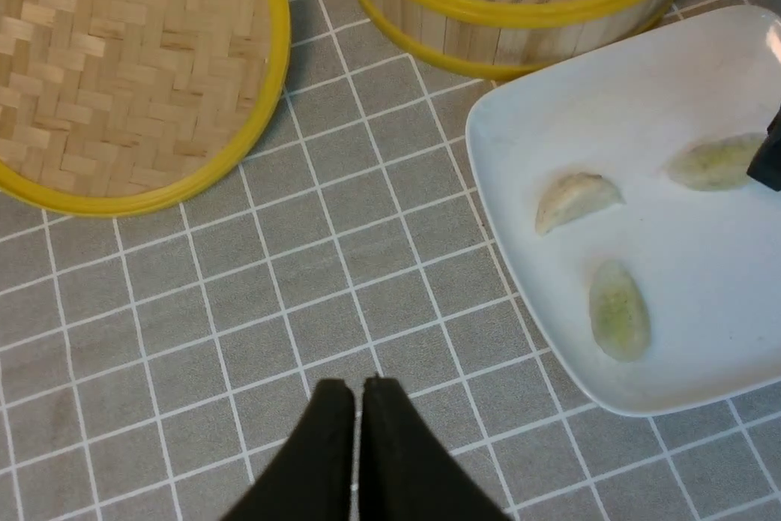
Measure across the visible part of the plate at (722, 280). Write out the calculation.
Actual size ≈ 24.0 cm
Opposite edges: (616, 43), (734, 395)
Apparent size = √((734 − 616)² + (395 − 43)²) = 371 px
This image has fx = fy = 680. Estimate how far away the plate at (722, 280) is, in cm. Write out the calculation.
Depth = focal length × actual size / apparent size = 680 × 24.0 / 371 = 44.0 cm
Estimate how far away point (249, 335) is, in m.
0.44
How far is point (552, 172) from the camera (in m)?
0.45
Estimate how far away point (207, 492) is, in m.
0.41
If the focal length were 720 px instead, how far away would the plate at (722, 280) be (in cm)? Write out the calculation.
Depth = focal length × actual size / apparent size = 720 × 24.0 / 371 = 46.6 cm
